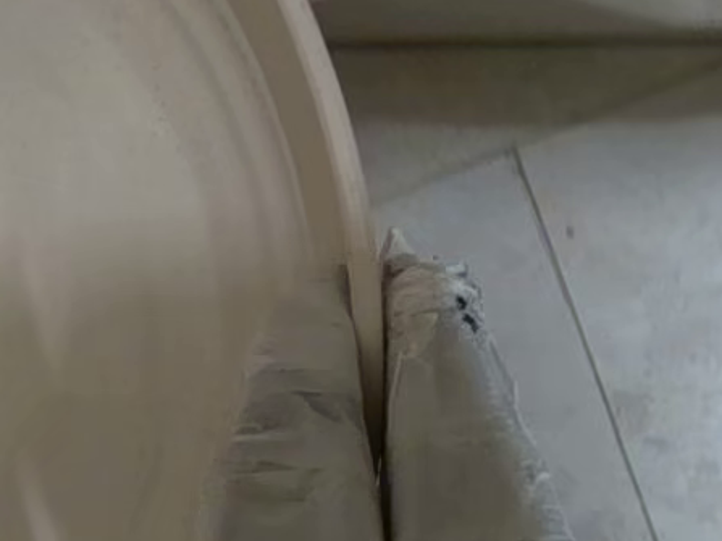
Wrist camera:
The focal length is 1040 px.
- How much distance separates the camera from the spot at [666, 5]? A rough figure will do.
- From the lens, the spot at [666, 5] is about 18 inches away.
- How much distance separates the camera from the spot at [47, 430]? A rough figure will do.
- From the lens, the spot at [47, 430] is about 7 inches away.
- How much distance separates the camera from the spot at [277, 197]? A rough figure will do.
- From the lens, the spot at [277, 197] is about 6 inches away.
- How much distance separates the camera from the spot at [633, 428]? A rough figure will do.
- From the lens, the spot at [633, 428] is about 27 inches away.
